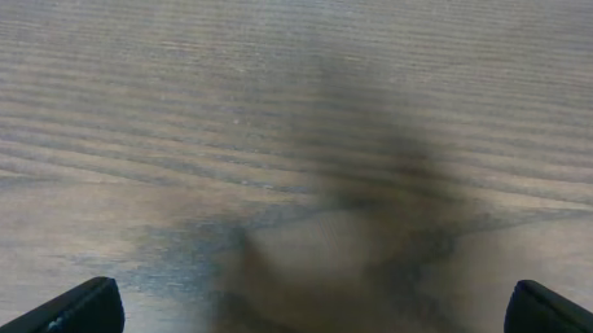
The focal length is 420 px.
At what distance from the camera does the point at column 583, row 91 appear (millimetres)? 215 mm
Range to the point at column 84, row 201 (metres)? 0.190 m
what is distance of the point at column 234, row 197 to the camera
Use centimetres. 19.1 cm
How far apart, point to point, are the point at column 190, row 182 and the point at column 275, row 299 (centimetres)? 6.5 cm
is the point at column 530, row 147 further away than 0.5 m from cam Nope
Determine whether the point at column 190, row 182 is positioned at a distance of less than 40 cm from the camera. Yep
